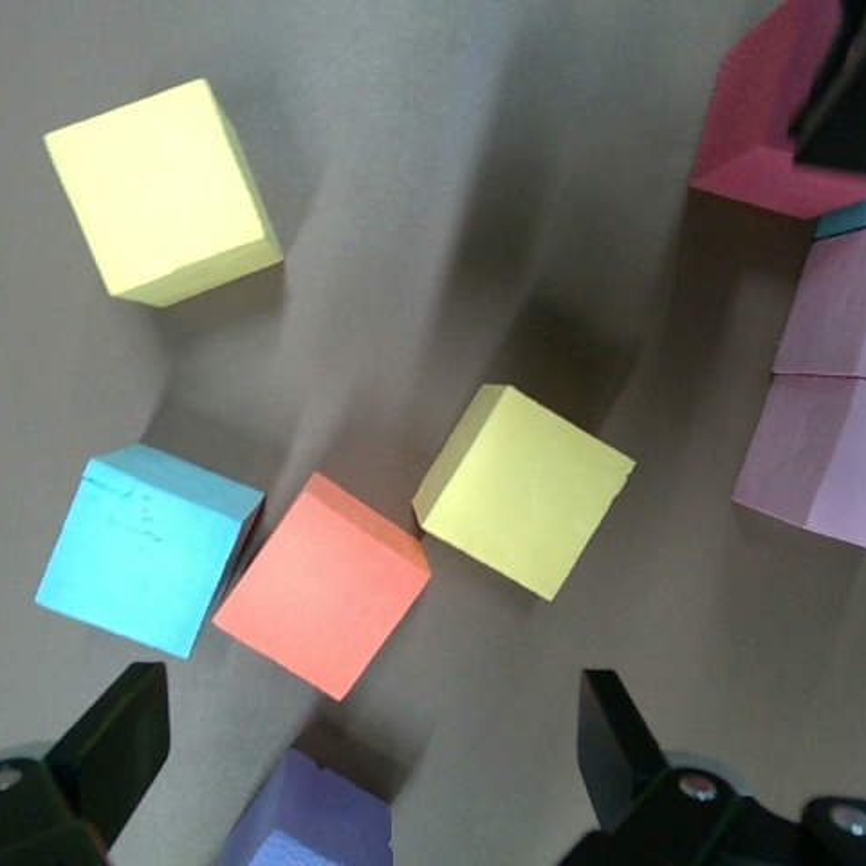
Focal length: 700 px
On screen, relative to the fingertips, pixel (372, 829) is lower.
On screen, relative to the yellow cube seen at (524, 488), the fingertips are lower.
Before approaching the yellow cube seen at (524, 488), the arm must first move 5.1 cm to the right and 3.5 cm up.
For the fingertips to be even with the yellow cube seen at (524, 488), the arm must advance 10.8 cm.
